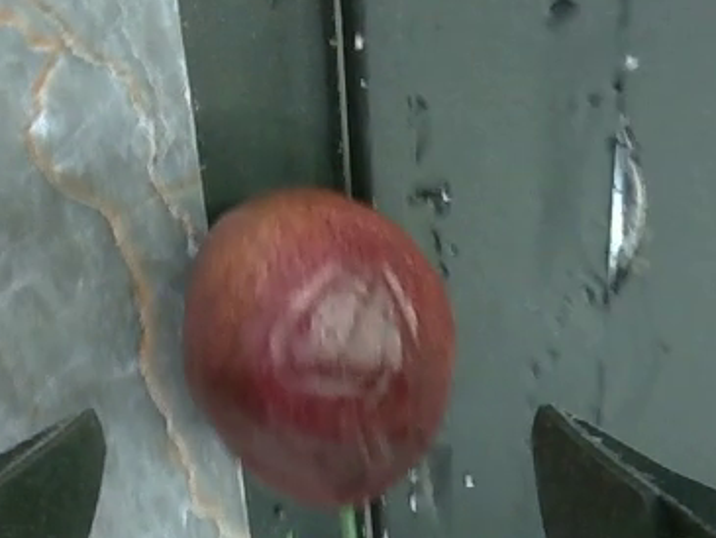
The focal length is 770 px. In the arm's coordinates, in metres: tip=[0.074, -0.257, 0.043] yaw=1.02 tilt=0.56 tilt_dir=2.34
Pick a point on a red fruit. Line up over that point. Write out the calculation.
Red fruit: pixel (316, 319)
Where the gripper would land: (316, 428)
Offset right in the image ≈ 0.000 m
Offset up in the image ≈ 0.025 m
Image right, in the arm's axes = (cos(yaw), sin(yaw)) = (cos(1.02), sin(1.02)) = (0.523, 0.852)
Image up, in the arm's axes = (-sin(yaw), cos(yaw)) = (-0.852, 0.523)
Move = offset right × image right + offset up × image up = 0.000 × (0.523, 0.852) + 0.025 × (-0.852, 0.523) = (-0.021, 0.013) m
New position = tip + move = (0.074, -0.257) + (-0.021, 0.013) = (0.053, -0.244) m
Distance to move = √((-0.021)² + 0.013²) = 0.025 m
Lined up already (within 0.02 m)? 0.025 ≥ 0.02, so no
